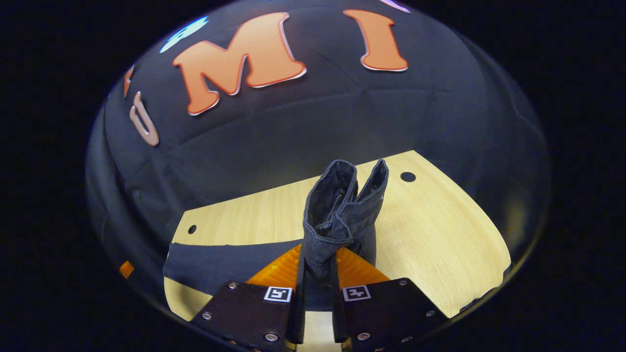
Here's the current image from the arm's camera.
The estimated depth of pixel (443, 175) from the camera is 0.442 m.
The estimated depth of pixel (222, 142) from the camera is 0.408 m.
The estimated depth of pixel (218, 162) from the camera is 0.460 m.
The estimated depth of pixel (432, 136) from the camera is 0.529 m.
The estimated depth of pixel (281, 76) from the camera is 0.300 m.
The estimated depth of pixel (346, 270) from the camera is 0.091 m.
